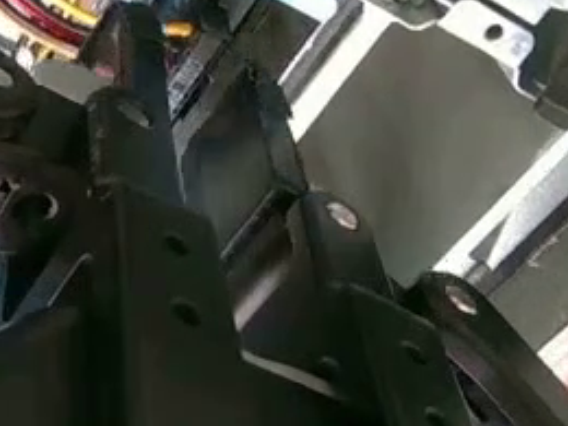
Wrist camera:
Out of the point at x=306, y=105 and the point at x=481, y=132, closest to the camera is the point at x=306, y=105.
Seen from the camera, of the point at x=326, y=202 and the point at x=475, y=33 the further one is the point at x=475, y=33.
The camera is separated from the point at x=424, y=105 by 9.9 inches.
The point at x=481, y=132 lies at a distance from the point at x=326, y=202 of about 4.1 inches.
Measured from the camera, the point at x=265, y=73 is 6.3 inches away.
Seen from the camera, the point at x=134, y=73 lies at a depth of 4.9 inches.
